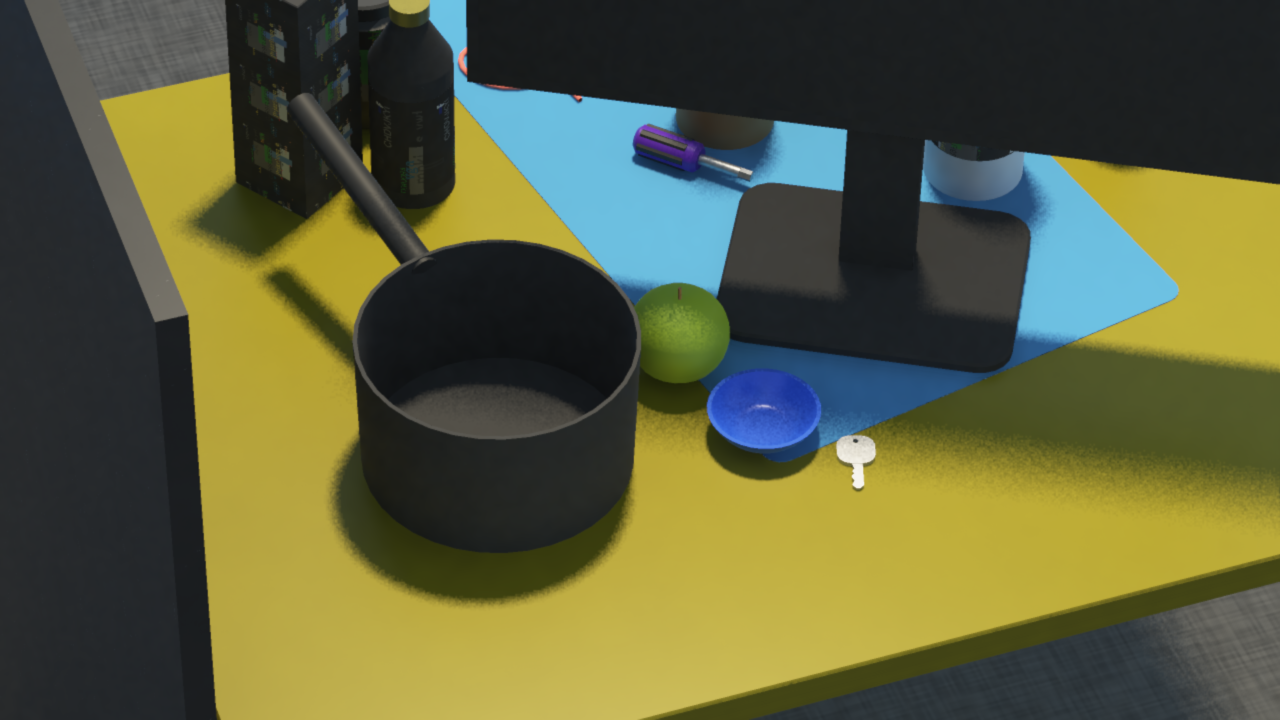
**Question:** In this image, which is closer: the key at pixel 856,456 or the point at 150,260? Return JSON.
**Answer:** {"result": "point at 150,260"}

**Question:** what's the real distance the screwdriver at pixel 680,152 to the key at pixel 856,456
Report lengths in m. Return JSON.
**Answer:** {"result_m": 0.33}

**Question:** Checking: how far is the screwdriver at pixel 680,152 from my camera right now in m? Return JSON.
**Answer:** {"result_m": 3.43}

**Question:** How far off is the bottle at pixel 412,108 from whoever took this picture in m? Return JSON.
**Answer:** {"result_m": 3.34}

**Question:** Tell me the distance between the camera and the bowl at pixel 764,410. Report lengths in m. Return JSON.
**Answer:** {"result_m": 3.26}

**Question:** how far is it the bottle at pixel 412,108 to the bowl at pixel 764,410
Report lengths in m. Return JSON.
**Answer:** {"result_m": 0.35}

